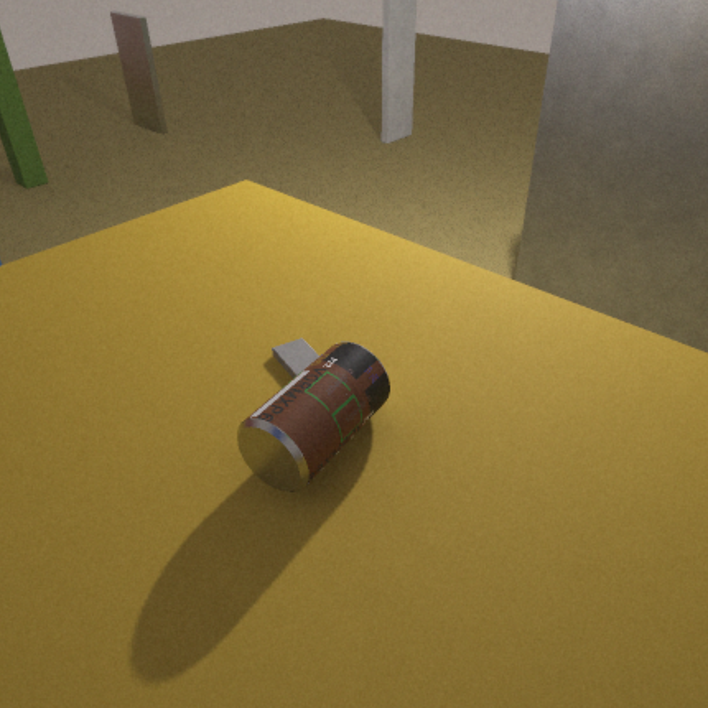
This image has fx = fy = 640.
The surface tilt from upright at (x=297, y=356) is 90°.
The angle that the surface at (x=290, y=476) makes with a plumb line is 0°.
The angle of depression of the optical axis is 36°.
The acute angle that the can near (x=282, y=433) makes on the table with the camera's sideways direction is 57°.
